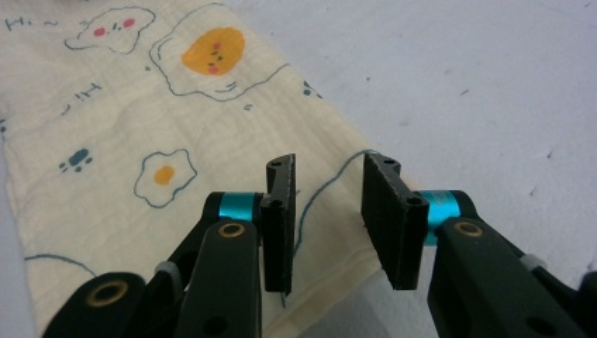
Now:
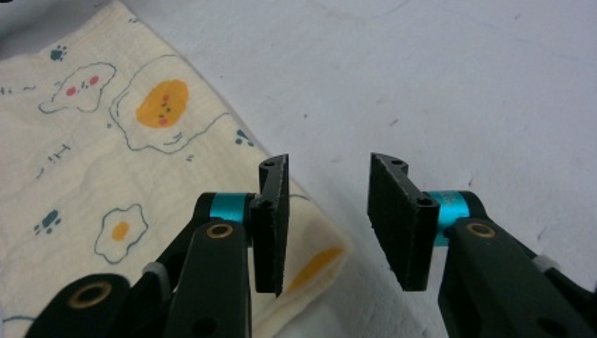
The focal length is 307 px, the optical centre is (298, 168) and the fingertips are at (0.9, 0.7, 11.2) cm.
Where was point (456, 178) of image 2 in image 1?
[534, 150]
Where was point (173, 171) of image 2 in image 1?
[227, 118]
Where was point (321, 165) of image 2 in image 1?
[388, 127]
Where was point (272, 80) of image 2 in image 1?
[331, 42]
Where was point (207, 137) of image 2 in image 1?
[269, 87]
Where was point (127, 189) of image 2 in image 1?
[171, 133]
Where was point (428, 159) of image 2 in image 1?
[504, 130]
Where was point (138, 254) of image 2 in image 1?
[187, 199]
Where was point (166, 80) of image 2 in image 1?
[218, 28]
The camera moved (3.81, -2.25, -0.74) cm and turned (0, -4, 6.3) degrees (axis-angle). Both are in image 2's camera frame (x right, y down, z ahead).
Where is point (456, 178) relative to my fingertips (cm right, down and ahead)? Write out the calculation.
In image 1: (534, 150)
Lens distortion: small
Corrected for the turn = (534, 150) rotated by (0, 4, -6.3) degrees = (566, 120)
Shift in x = 566 - 456 = 110 px
Pixels from centre = 566 - 298 = 268 px
Depth = (focal length * move right - pixels from centre * move ahead) / shift = (307 * 3.81 - 268 * (-0.74)) / 110 = (1169.67 - (-198.32)) / 110 = 1367.99 / 110 = 12.4 cm
Right of the camera = (x - centre x) * depth / focal length = (456 - 298) * 12.4 / 307 = 6.4 cm
Down from the camera = (y - centre y) * depth / focal length = (178 - 168) * 12.4 / 307 = 0.4 cm
Offset = (right, down, depth) - fingertips = (6.4, 0.4, 12.4) - (0.9, 0.7, 11.2) = (5.5, -0.3, 1.2) cm
Between the fingers? no
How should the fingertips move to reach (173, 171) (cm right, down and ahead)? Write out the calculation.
In image 1: (227, 118)
Lens distortion: small
Corrected for the turn = (227, 118) rotated by (0, 4, -6.3) degrees = (244, 126)
Shift in x = 244 - 173 = 71 px
Pixels from centre = 244 - 298 = -54 px
Depth = (focal length * move right - pixels from centre * move ahead) / shift = (307 * 3.81 - (-54) * (-0.74)) / 71 = (1169.67 - 39.96) / 71 = 1129.71 / 71 = 15.9 cm
Right of the camera = (x - centre x) * depth / focal length = (173 - 298) * 15.9 / 307 = -6.5 cm
Down from the camera = (y - centre y) * depth / focal length = (171 - 168) * 15.9 / 307 = 0.2 cm
Offset = (right, down, depth) - fingertips = (-6.5, 0.2, 15.9) - (0.9, 0.7, 11.2) = (-7.4, -0.5, 4.7) cm
Between the fingers? no
